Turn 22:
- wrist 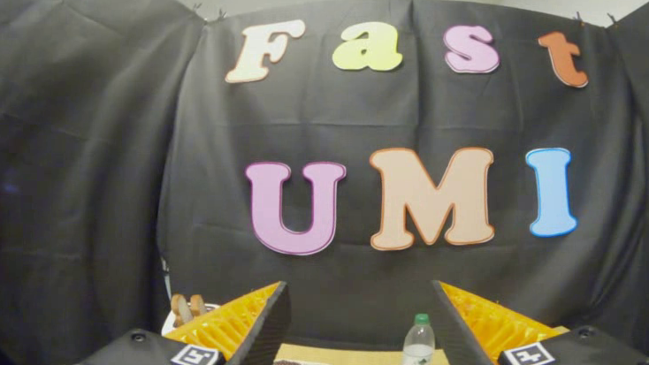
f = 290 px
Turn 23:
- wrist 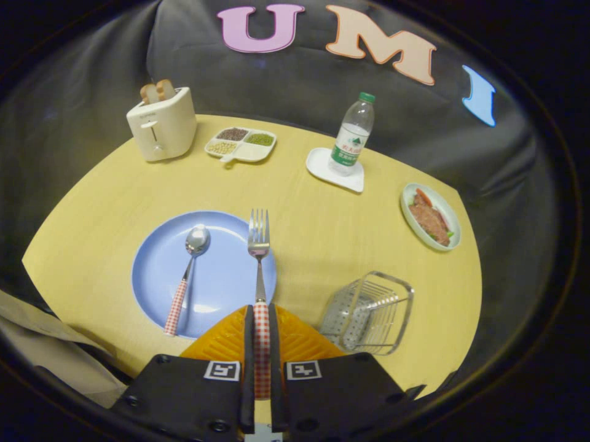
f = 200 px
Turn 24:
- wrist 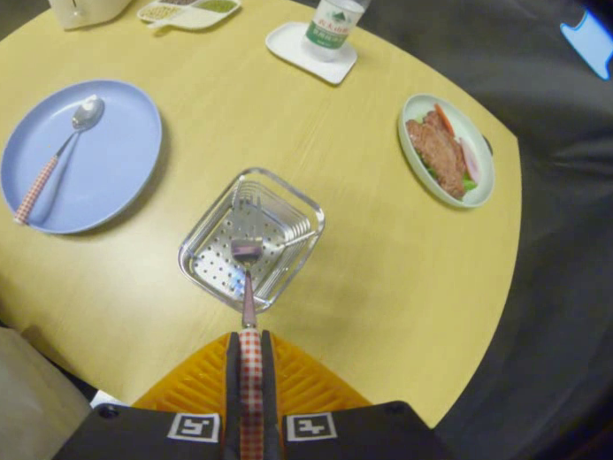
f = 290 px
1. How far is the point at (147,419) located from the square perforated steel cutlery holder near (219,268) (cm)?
21.2 centimetres
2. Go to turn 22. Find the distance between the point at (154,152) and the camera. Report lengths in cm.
94.6 centimetres
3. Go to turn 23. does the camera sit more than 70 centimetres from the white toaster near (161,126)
no
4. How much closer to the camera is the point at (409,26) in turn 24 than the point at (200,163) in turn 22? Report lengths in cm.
51.4 centimetres
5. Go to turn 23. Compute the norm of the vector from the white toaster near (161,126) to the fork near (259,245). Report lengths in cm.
37.7 centimetres
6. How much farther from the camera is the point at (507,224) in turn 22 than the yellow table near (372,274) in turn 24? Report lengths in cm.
33.9 centimetres
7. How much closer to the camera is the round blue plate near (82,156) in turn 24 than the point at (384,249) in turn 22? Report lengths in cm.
49.8 centimetres
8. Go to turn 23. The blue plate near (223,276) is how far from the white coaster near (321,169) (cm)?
34.6 centimetres
